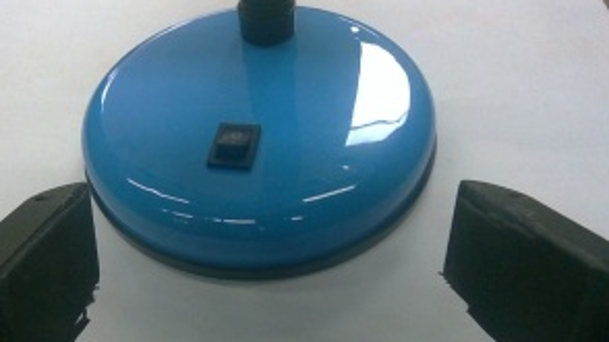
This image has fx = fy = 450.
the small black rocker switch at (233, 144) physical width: 15 millimetres.
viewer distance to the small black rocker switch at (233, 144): 152 millimetres.
